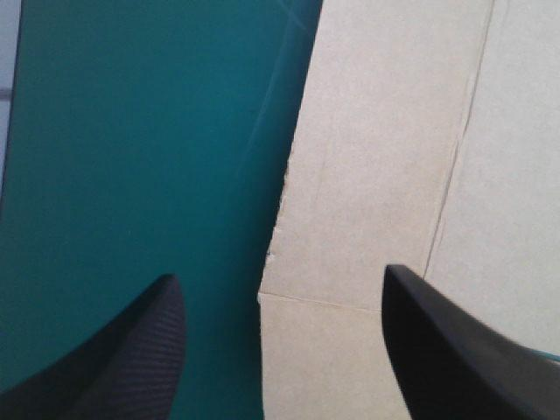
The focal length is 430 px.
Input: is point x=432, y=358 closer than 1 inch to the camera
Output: no
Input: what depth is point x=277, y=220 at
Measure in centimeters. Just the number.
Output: 27.2
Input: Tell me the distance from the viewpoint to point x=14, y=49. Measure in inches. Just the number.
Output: 11.9
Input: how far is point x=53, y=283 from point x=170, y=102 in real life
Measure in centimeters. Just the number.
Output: 15.1
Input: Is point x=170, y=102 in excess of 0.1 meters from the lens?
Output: yes
